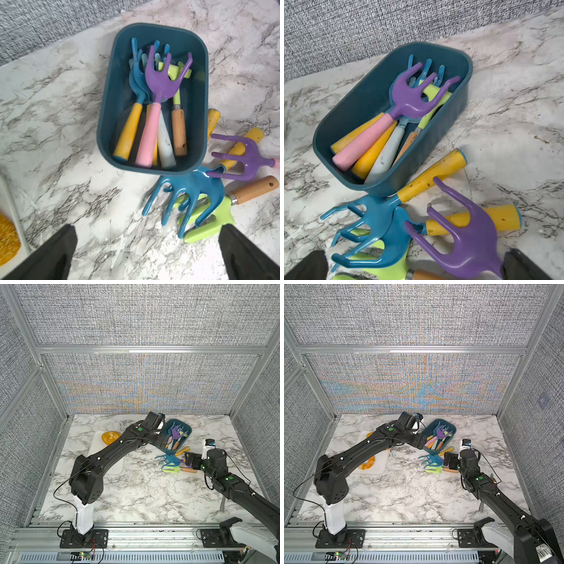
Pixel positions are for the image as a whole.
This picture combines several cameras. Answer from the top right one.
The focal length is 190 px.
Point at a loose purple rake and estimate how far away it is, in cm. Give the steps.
Position in the image: (470, 242)
Edges: (442, 267), (481, 208)
Apparent size = sqrt((481 - 442)^2 + (267 - 208)^2) = 71 px
Actual size ≈ 7.3 cm
Depth = focal length * actual size / apparent size = 190 * 7.3 / 71 = 19.5 cm
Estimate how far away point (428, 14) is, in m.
0.397
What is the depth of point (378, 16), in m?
0.407
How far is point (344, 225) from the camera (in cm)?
28.2
